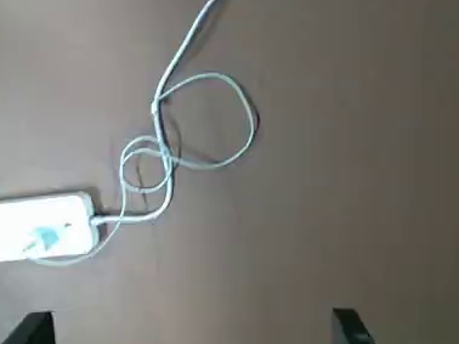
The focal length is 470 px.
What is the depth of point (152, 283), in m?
0.728
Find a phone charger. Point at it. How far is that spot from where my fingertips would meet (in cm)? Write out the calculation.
Where the fingertips would meet: pixel (198, 314), depth ≈ 15.6 cm
Phone charger: pixel (43, 226), depth ≈ 70.1 cm
Ahead = object depth − fingertip depth = 70.1 − 15.6 = 54.5 cm
Right of the fingertips ≈ -26.1 cm
Down from the fingertips ≈ 6.1 cm
Distance = √(ahead² + right² + down²) = √(54.5² + (-26.1)² + 6.1²) = 60.7 cm
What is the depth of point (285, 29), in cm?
63.1
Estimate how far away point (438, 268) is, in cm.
66.5
